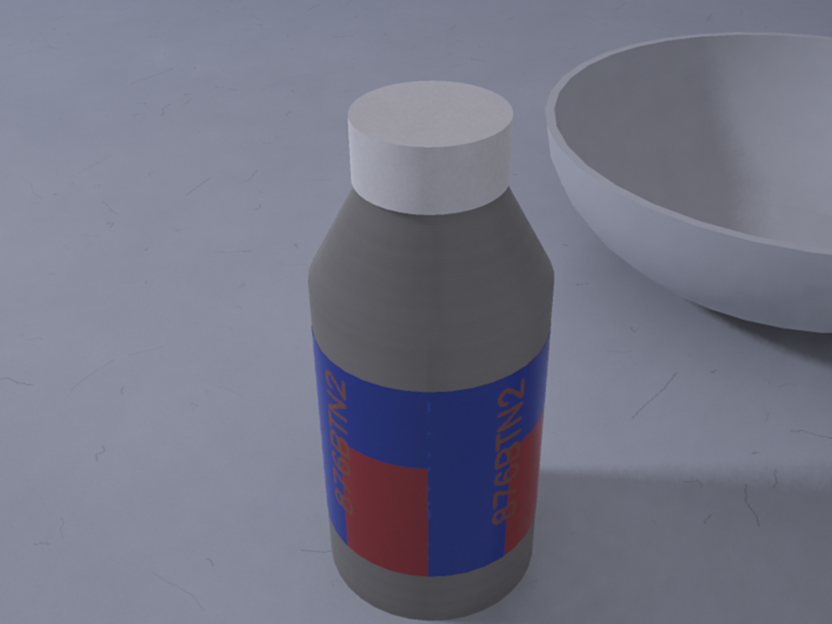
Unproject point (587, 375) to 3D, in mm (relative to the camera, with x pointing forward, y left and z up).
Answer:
(293, -51, -19)

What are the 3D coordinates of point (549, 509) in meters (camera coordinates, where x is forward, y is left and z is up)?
(0.249, -0.034, -0.050)

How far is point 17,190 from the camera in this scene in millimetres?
397

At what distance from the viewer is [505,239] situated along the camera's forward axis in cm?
18.0

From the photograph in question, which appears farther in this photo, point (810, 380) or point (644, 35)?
point (644, 35)

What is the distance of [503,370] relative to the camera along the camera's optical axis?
7.29 inches

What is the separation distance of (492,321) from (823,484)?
127 mm

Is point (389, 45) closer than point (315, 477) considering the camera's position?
No

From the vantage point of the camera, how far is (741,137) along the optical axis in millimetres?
389

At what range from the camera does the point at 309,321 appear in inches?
12.53

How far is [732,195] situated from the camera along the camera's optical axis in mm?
376

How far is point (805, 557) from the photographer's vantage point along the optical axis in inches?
9.24

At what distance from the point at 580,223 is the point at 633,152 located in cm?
3.6

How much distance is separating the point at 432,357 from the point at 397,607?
72 millimetres

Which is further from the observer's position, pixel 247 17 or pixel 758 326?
pixel 247 17

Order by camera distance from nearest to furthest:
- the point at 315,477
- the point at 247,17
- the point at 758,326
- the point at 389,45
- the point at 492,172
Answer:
the point at 492,172 → the point at 315,477 → the point at 758,326 → the point at 389,45 → the point at 247,17

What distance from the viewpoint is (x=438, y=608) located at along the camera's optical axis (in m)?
0.219

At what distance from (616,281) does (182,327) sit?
146 millimetres

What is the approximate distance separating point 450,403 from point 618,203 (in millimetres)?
118

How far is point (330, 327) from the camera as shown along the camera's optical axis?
18.6 cm

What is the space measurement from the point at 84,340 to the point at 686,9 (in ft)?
1.375

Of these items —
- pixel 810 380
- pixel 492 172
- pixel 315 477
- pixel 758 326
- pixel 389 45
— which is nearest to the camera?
pixel 492 172

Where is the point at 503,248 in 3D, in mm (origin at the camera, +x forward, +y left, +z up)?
(180, -16, 12)
